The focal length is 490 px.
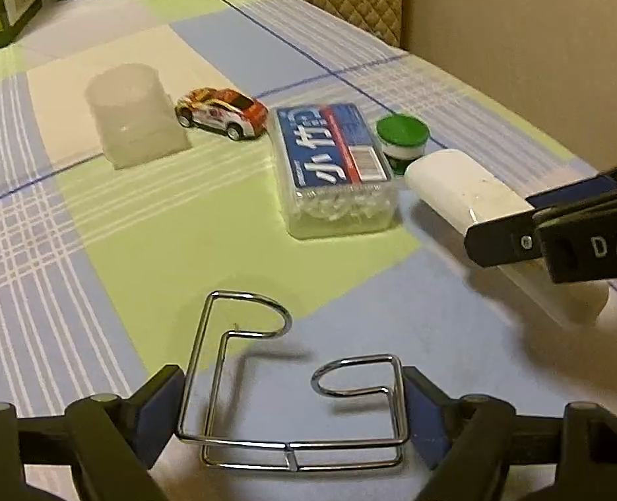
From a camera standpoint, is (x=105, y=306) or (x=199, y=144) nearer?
(x=105, y=306)

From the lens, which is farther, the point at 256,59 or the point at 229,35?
the point at 229,35

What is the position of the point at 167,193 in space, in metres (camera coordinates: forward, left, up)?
(0.270, 0.080, 0.032)

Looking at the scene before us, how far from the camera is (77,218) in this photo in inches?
10.01

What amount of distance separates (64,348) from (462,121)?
11.58 inches

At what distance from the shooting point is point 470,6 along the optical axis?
0.819 meters

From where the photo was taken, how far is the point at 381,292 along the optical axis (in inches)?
9.05

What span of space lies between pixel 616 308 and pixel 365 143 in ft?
0.537

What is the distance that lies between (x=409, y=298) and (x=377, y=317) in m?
0.020

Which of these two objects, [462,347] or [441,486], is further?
[462,347]

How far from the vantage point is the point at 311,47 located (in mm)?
405

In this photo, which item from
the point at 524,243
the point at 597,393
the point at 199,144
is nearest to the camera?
the point at 524,243

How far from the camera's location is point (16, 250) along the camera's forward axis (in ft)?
0.774

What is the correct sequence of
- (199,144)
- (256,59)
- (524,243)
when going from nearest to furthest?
(524,243), (199,144), (256,59)

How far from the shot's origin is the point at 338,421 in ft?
0.606

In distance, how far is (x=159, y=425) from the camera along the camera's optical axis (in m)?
0.119

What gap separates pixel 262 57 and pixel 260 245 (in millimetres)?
214

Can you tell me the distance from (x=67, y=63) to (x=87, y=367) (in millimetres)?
314

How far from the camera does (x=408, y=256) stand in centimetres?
24.6

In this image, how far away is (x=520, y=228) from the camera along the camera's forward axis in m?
0.170

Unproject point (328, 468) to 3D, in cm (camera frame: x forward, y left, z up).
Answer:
(17.0, -0.8, -8.1)

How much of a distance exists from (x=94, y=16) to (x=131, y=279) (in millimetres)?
380

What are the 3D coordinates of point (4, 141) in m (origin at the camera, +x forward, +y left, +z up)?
(0.302, 0.219, 0.080)
